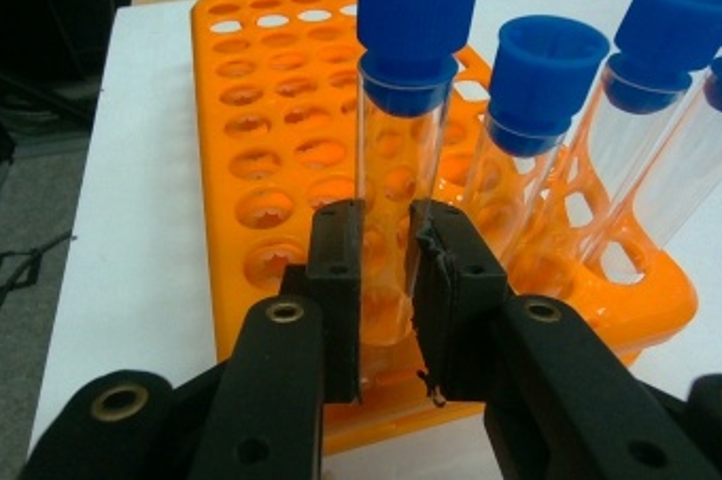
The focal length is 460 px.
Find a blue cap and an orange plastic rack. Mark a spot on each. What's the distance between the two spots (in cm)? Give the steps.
Blue cap: at (553, 49), depth ≈ 7.1 cm
Orange plastic rack: at (277, 49), depth ≈ 21.3 cm
Gap across the image ≈ 8.3 cm
Depth gap = 21.3 - 7.1 = 14.2 cm
Distance = sqrt(gap across the image^2 + depth gap^2) = sqrt(8.3^2 + 14.2^2) = 16.4 cm
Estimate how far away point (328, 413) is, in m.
0.091
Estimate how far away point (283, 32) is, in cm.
22.4
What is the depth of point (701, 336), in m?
0.162
